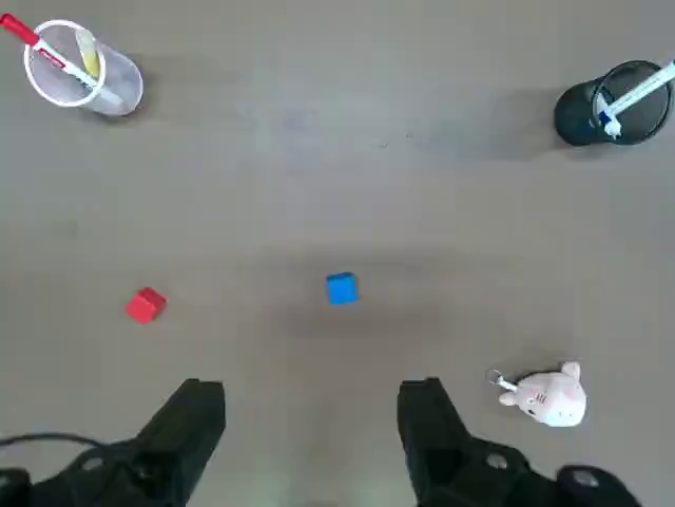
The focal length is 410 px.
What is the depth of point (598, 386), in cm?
62.6
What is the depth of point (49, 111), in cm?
55.4
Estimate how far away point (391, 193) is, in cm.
57.3
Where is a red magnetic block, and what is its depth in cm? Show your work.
Pixel: (145, 305)
Edge pixels: (132, 320), (157, 291)
Size in pixels = √((157 - 132)² + (320 - 291)²) = 38 px
Physical size ≈ 5.1 cm
Distance from the camera = focal length · physical size / size in pixels = 410 · 5.1 / 38 = 55.0 cm
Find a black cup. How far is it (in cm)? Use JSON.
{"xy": [612, 104], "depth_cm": 46.7}
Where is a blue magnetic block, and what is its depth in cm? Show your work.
Pixel: (341, 288)
Edge pixels: (325, 291), (357, 286)
Size in pixels = √((357 - 325)² + (291 - 286)²) = 32 px
Physical size ≈ 4.5 cm
Distance from the camera = focal length · physical size / size in pixels = 410 · 4.5 / 32 = 57.7 cm
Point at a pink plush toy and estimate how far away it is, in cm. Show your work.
Pixel: (543, 396)
Edge pixels: (501, 402), (584, 392)
Size in pixels = √((584 - 501)² + (402 - 392)²) = 84 px
Physical size ≈ 11.6 cm
Distance from the camera = focal length · physical size / size in pixels = 410 · 11.6 / 84 = 56.6 cm
